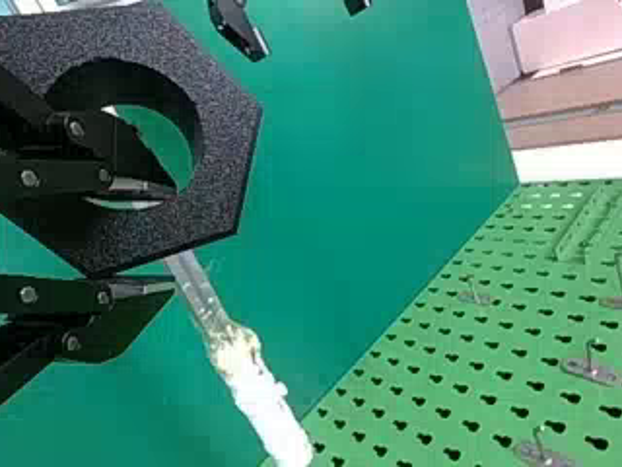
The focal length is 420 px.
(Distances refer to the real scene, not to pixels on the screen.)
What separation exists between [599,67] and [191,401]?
2.12m

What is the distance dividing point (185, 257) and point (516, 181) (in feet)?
3.37

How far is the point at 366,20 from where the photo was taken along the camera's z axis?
2.623ft

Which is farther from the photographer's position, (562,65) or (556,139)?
(562,65)

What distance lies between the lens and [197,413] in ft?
2.14

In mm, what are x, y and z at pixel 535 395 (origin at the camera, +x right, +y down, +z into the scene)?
(320, 232, 568)

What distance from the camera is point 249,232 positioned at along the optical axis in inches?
27.03

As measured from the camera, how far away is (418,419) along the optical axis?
633 mm

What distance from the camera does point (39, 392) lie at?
0.55m

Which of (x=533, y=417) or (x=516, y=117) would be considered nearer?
(x=533, y=417)

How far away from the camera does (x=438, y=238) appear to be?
0.94 m

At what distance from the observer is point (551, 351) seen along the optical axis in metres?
0.62

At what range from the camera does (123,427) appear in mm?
599

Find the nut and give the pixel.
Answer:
[222, 146]

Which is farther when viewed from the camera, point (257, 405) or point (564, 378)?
point (564, 378)

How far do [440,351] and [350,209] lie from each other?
0.31 meters

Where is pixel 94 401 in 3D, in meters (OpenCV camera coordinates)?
(-0.288, 0.225, 0.578)

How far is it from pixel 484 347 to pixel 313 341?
29.8 centimetres
